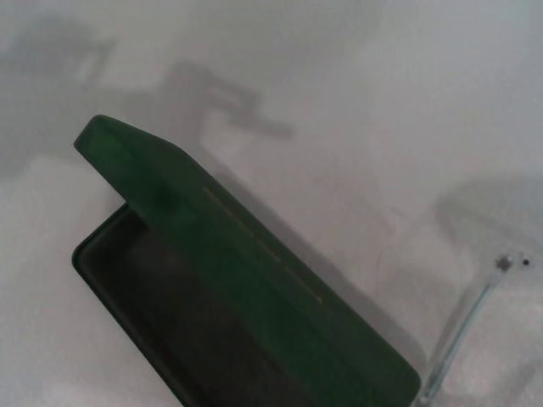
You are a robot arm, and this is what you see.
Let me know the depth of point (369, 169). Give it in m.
0.261m
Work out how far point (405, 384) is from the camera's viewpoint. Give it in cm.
18.3cm
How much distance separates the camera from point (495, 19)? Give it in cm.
28.1cm
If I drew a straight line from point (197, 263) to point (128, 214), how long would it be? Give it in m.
0.105m
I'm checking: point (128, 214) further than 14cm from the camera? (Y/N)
Y
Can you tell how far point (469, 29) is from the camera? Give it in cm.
28.2cm
